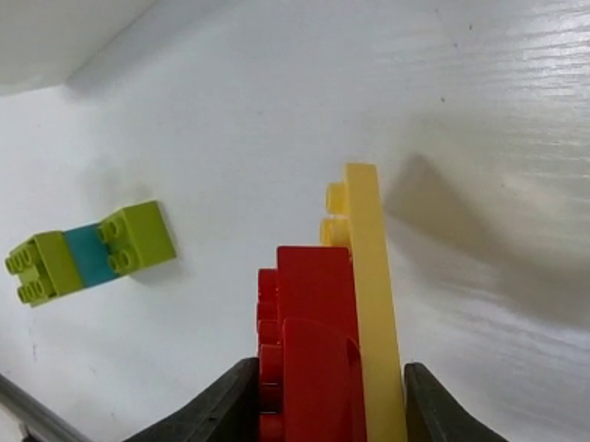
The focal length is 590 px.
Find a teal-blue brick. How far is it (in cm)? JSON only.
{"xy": [89, 254], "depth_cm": 30.1}
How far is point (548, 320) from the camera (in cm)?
17.4
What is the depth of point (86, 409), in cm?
48.8
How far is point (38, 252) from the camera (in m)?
0.28
